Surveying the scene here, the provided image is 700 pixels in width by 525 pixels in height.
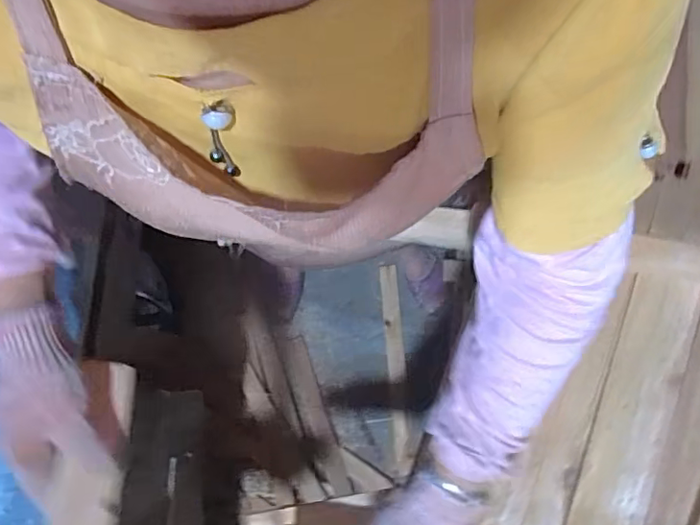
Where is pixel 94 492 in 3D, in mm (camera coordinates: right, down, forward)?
(-203, 184, 450)

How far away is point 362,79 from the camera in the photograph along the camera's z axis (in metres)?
0.246

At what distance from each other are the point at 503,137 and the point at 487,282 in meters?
0.165

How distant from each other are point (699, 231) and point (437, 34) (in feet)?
1.844

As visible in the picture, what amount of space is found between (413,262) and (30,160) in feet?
3.197

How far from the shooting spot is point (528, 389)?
0.409 m

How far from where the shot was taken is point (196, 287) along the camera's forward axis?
4.292 ft

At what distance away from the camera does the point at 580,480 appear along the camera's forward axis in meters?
0.603

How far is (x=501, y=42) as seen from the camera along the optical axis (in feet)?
0.759

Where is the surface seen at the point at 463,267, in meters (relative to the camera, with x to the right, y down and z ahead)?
(0.231, 0.010, 1.111)

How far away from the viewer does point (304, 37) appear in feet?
0.758

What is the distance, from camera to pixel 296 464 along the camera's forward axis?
1.263 meters

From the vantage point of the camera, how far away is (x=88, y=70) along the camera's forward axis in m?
0.257

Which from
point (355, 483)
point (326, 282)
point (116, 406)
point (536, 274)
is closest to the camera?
point (536, 274)

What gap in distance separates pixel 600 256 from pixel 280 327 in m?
1.061

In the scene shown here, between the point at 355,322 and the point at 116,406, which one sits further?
the point at 355,322

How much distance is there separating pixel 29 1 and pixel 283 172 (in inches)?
5.23

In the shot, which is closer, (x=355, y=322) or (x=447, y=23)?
(x=447, y=23)

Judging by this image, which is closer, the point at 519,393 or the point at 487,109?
the point at 487,109

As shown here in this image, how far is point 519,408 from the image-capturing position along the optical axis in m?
0.412

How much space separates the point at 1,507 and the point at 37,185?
322 millimetres

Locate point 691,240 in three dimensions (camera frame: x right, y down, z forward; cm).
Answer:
(40.4, -2.6, 63.5)

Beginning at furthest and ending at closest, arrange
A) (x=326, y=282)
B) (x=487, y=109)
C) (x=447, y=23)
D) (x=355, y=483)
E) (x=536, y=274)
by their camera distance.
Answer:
(x=326, y=282)
(x=355, y=483)
(x=536, y=274)
(x=487, y=109)
(x=447, y=23)
